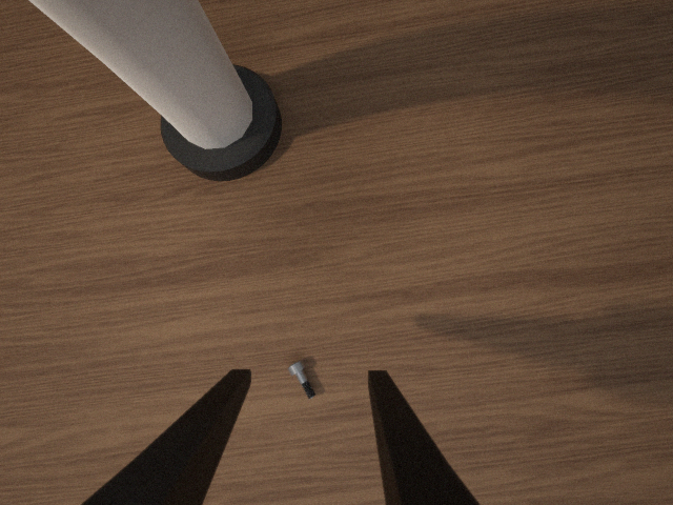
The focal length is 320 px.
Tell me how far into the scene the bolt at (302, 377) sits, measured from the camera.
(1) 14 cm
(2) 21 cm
(2) 21 cm
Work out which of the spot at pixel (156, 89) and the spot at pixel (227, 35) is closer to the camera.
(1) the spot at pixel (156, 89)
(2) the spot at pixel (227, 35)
(1) the spot at pixel (156, 89)
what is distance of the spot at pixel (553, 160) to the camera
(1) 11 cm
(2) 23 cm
(2) 23 cm
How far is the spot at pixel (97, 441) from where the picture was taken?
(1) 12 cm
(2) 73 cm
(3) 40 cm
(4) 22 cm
(4) 22 cm
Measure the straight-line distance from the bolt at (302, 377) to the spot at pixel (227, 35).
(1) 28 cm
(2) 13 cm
(1) 28 cm
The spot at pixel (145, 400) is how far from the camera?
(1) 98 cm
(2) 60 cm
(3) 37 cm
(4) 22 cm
(4) 22 cm
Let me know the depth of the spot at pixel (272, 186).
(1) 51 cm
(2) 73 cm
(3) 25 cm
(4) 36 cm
(3) 25 cm
